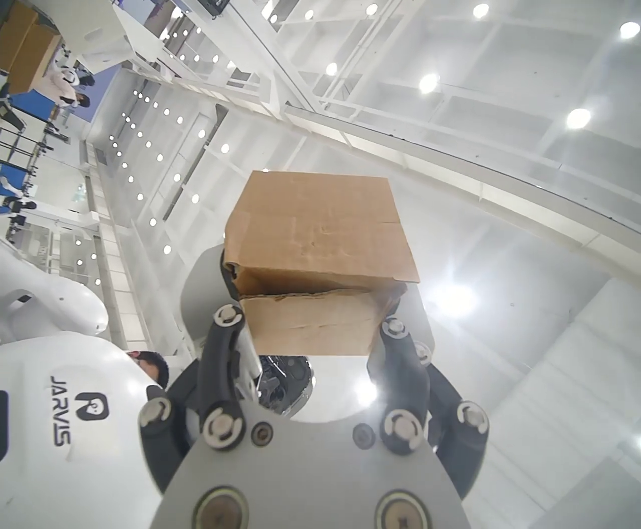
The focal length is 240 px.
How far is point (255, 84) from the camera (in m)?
6.219
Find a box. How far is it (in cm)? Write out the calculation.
Location: (317, 250)
Endpoints: (225, 262), (415, 266)
Apparent span = sqrt((415 - 225)^2 + (266 - 262)^2) = 190 px
Physical span ≈ 7.7 cm
Distance from the camera = focal length * physical span / apparent span = 240 * 7.7 / 190 = 9.7 cm
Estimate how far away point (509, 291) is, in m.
4.111
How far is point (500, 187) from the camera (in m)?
3.906
